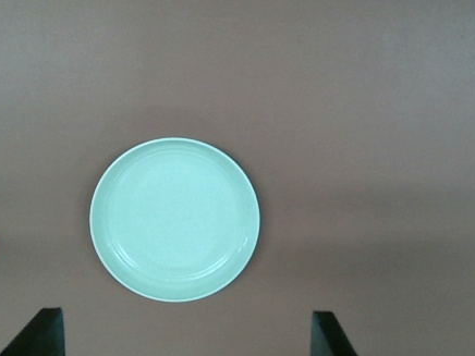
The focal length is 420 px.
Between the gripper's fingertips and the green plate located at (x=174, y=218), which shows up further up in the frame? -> the green plate located at (x=174, y=218)
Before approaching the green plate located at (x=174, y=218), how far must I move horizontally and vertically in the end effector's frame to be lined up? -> 4 centimeters to the left, 4 centimeters down
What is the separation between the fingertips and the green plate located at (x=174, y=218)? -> roughly 35 centimeters
